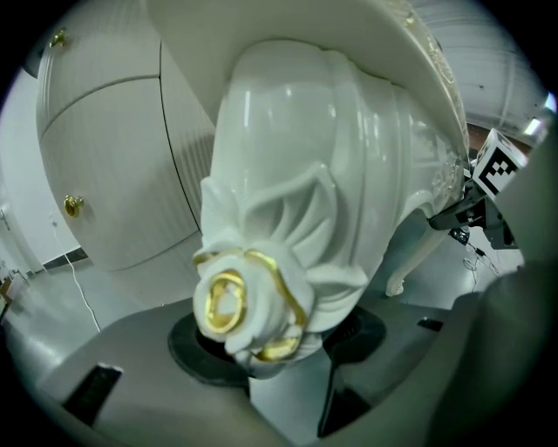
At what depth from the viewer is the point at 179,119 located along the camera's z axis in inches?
4.66

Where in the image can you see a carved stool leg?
[296,175]
